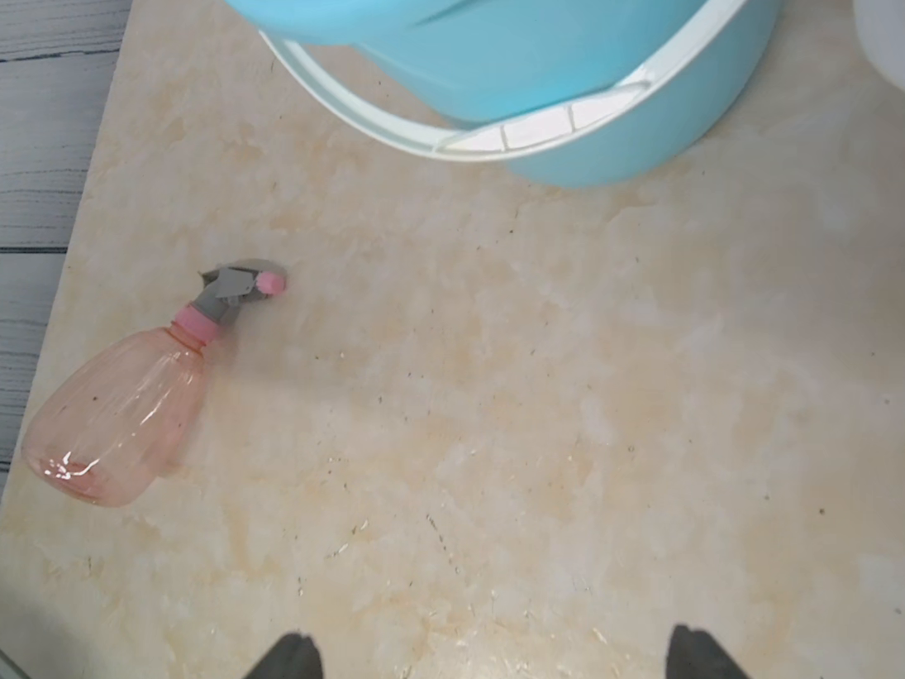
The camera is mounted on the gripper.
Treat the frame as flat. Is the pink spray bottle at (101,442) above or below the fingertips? above
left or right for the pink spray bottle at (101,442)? left
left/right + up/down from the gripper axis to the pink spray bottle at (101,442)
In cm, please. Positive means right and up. [-26.7, -14.5]
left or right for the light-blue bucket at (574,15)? right
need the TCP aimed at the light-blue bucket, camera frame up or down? up
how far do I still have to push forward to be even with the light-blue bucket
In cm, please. 11.1
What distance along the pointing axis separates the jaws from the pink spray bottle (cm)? 23.6
